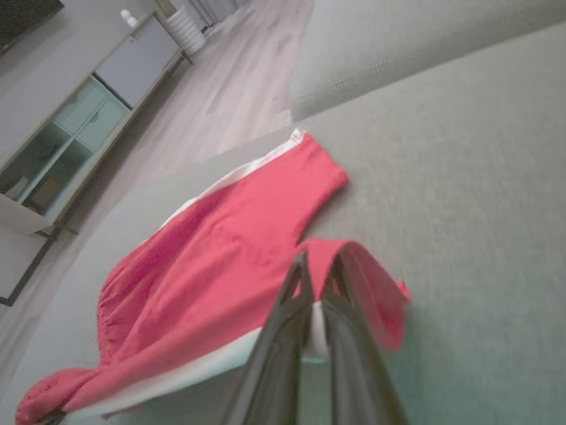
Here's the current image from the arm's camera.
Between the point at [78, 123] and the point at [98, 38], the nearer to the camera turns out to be the point at [78, 123].
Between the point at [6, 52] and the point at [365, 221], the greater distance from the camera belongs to the point at [6, 52].
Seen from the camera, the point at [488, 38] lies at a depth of 0.4 m.
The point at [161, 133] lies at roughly 2.2 m from the camera.
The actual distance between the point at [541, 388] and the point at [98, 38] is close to 3.3 m.
